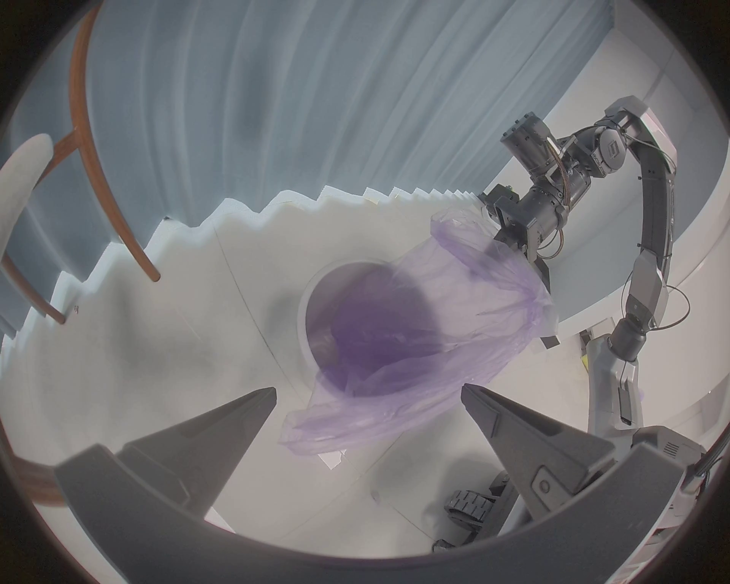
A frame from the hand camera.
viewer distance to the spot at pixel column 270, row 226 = 581 mm
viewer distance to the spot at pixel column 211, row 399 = 302 mm
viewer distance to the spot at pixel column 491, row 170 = 1357 mm
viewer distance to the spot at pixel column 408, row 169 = 881 mm
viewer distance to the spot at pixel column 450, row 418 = 476 mm
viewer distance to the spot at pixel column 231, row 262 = 468 mm
